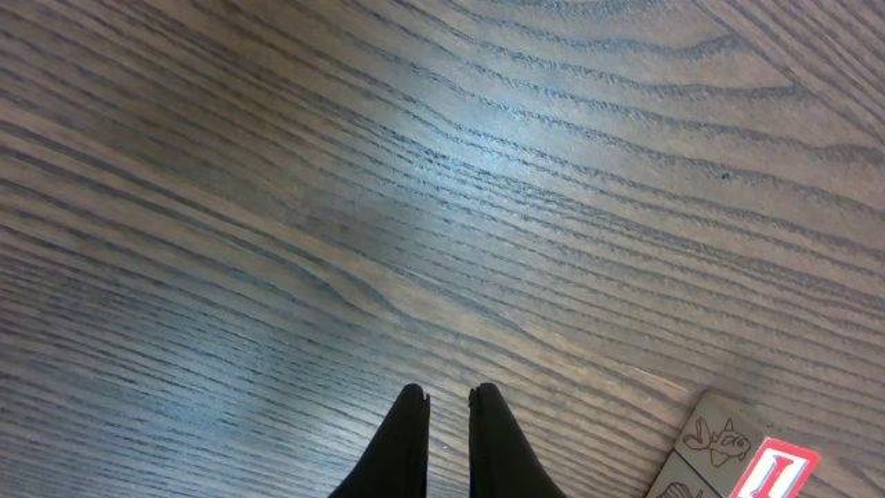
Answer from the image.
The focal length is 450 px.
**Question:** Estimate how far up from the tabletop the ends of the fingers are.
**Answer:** 62 mm.

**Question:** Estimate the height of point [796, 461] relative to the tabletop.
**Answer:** 30 mm.

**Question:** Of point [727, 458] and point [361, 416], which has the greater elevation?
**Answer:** Point [727, 458].

